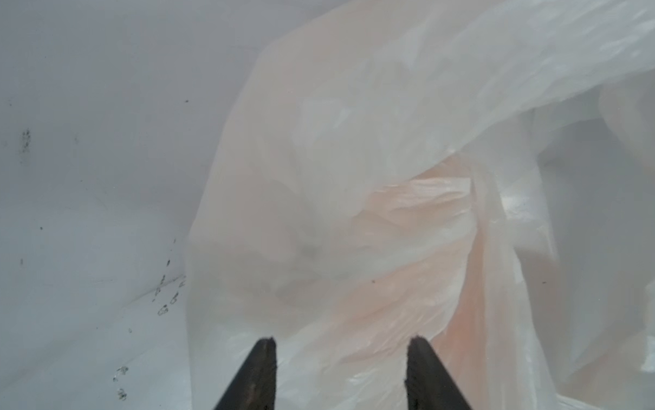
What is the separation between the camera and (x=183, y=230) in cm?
22.0

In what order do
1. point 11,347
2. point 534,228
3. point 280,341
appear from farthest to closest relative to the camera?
1. point 534,228
2. point 11,347
3. point 280,341

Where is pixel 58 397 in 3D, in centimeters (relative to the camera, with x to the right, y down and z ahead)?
(-13.7, 9.0, 20.8)

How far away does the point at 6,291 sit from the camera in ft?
0.666

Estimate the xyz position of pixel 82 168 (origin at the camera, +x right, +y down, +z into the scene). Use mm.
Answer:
(-137, -20, 210)

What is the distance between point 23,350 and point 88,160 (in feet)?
0.310

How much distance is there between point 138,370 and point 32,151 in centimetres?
12.6

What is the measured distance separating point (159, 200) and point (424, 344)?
179mm

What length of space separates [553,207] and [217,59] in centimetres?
26.3

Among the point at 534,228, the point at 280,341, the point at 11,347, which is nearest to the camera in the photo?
the point at 280,341

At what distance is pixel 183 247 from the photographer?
0.723 feet

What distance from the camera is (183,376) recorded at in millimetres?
220

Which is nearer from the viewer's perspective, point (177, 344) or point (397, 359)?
point (397, 359)

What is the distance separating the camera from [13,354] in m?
0.204

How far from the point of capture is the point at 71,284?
209 mm

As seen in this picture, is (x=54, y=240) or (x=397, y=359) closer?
(x=397, y=359)

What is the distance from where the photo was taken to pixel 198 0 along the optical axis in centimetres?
22.3

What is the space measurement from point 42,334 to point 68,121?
10.6 cm

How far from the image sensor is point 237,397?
0.257 feet

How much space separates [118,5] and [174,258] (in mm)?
146

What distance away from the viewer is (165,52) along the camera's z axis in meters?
0.219

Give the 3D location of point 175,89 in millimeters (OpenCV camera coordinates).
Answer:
(-93, -67, 220)

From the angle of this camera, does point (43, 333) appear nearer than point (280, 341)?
No
